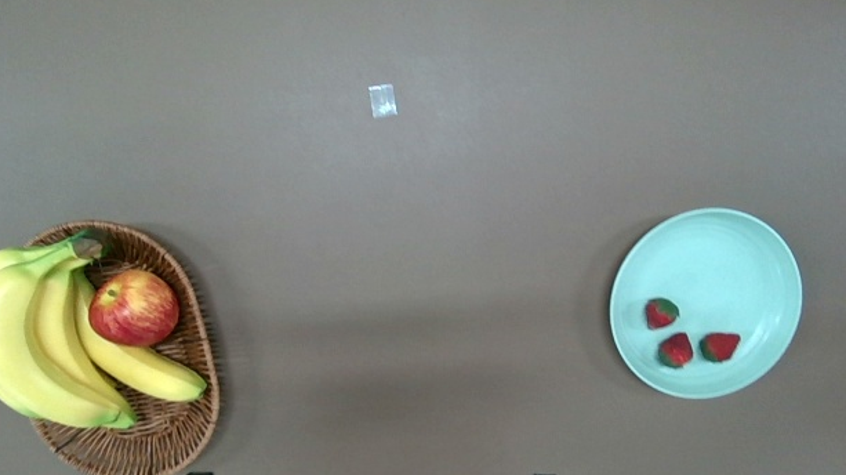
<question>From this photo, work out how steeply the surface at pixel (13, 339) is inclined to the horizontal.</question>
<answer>about 51 deg</answer>
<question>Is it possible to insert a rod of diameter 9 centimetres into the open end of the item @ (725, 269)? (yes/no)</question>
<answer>yes</answer>
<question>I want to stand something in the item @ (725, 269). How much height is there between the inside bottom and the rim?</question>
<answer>about 2 centimetres</answer>
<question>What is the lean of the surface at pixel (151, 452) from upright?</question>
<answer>about 59 deg</answer>
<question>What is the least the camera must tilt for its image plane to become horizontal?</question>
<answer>about 4 deg</answer>
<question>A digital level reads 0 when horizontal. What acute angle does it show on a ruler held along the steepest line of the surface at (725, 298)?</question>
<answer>about 1 deg</answer>
